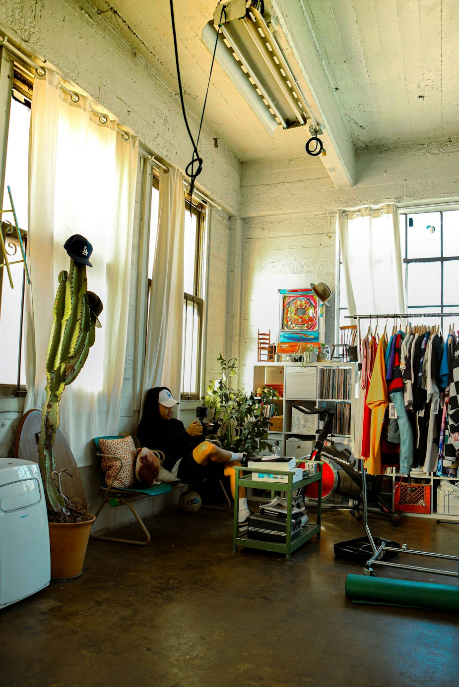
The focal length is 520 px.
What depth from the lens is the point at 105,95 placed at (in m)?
4.60

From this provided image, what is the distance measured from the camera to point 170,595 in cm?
316

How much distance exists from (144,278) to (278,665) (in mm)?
3700

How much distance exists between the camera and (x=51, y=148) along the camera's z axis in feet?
12.8

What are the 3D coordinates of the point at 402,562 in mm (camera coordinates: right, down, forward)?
(1309, 1661, 3938)

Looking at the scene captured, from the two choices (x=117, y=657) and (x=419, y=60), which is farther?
(x=419, y=60)

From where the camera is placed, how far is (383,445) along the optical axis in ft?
12.1

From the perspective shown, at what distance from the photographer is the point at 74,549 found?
337cm

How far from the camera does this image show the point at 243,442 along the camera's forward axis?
5903mm

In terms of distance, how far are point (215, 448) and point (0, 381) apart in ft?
6.90

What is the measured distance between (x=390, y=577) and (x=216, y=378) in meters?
3.65

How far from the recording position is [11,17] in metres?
3.60

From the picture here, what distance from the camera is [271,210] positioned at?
23.8 feet

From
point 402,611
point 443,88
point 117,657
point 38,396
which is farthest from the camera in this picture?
point 443,88

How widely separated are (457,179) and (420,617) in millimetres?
5186

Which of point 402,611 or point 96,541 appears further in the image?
point 96,541

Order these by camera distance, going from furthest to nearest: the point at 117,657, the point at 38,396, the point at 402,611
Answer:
the point at 38,396 > the point at 402,611 > the point at 117,657

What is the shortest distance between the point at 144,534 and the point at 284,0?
4315 mm

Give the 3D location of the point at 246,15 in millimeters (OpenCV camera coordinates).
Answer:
(119, -2238, 3607)

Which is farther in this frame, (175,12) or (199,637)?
(175,12)

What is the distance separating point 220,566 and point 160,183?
3.82m

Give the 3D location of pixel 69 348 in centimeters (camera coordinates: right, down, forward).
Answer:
(-106, 4, 349)

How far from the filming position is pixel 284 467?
4.05 metres
